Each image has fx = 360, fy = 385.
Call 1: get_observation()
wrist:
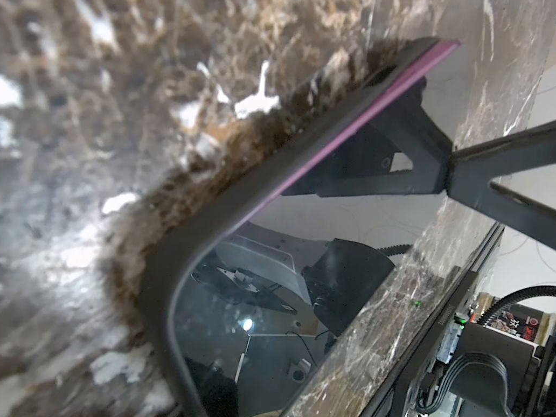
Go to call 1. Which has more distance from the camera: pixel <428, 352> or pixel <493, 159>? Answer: pixel <428, 352>
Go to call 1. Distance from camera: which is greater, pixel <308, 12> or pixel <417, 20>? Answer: pixel <417, 20>
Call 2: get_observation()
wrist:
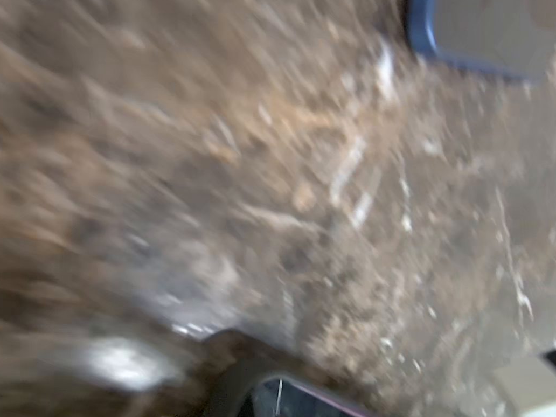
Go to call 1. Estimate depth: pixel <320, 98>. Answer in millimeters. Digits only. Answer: 108
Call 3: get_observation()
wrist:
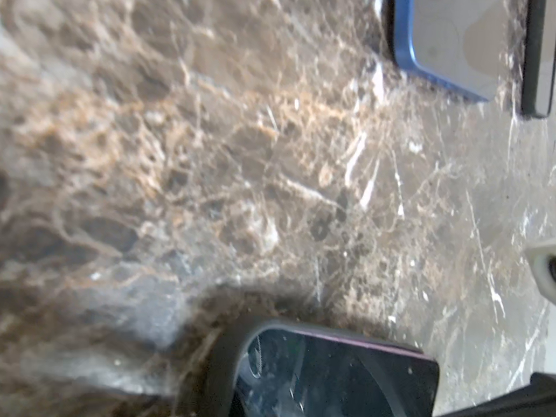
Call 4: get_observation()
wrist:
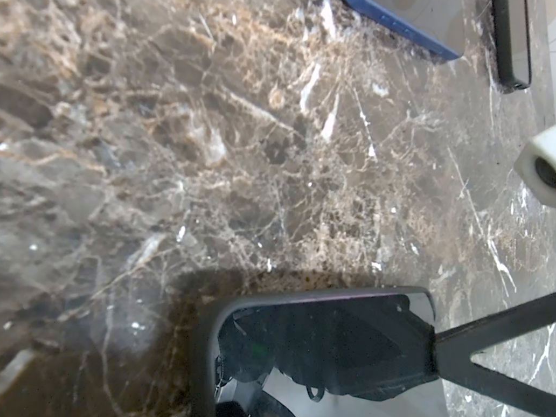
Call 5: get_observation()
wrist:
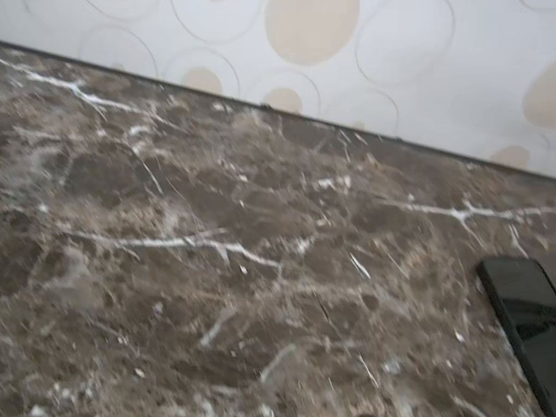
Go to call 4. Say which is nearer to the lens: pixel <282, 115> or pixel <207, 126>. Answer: pixel <207, 126>
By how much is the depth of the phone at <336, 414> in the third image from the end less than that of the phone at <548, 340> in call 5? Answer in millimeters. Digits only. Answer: 250
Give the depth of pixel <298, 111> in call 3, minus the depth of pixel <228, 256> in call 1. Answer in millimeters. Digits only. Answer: 45
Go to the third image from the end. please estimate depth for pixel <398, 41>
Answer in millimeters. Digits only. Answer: 169
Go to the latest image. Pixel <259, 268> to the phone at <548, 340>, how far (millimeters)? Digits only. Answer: 282
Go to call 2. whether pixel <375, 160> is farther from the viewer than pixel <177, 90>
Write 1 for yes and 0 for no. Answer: 1
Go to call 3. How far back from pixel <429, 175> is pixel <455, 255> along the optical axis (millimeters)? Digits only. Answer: 41
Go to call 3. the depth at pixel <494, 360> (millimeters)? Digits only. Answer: 357
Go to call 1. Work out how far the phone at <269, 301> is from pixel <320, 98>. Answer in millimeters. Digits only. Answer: 55
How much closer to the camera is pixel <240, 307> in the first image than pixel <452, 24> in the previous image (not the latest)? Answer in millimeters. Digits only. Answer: 183
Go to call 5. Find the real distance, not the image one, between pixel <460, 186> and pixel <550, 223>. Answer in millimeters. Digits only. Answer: 115
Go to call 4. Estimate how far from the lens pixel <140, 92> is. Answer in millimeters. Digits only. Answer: 94
